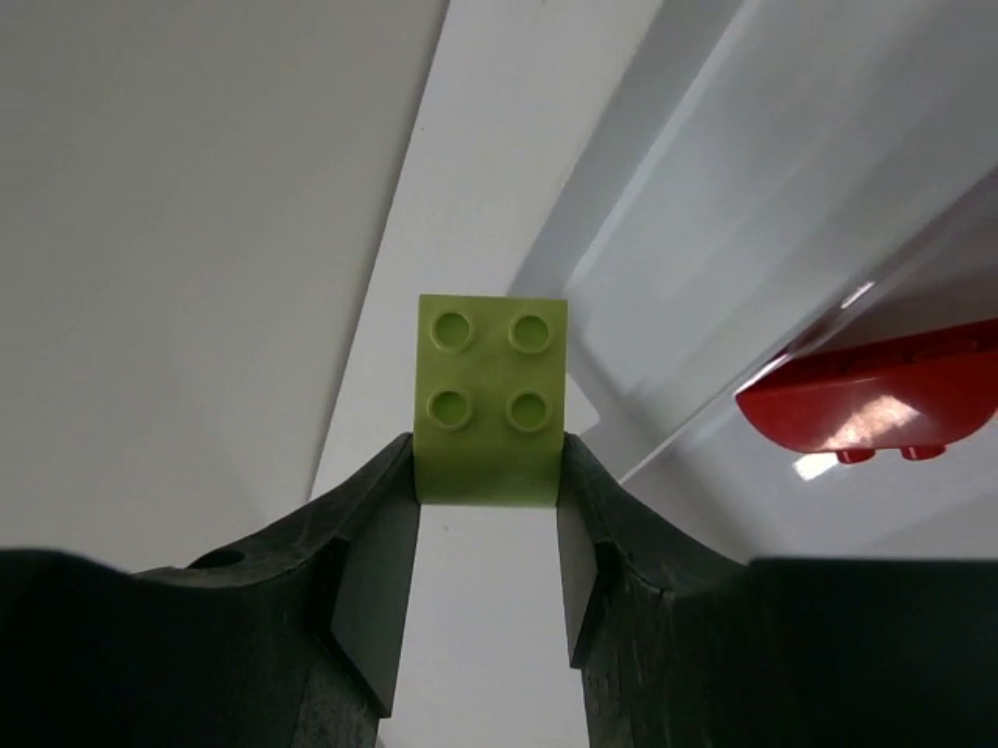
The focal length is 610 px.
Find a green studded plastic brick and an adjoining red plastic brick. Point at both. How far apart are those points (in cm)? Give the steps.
Green studded plastic brick: pixel (490, 359), depth ≈ 12.9 cm
Adjoining red plastic brick: pixel (916, 393), depth ≈ 13.3 cm
Offset across the image ≈ 9.3 cm
Depth offset = 13.3 - 12.9 = 0.4 cm
Distance = sqrt(offset across the image^2 + depth offset^2) = sqrt(9.3^2 + 0.4^2) = 9.3 cm
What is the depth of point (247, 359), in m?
0.388
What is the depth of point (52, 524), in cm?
41.1
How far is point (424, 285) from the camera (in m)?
0.341
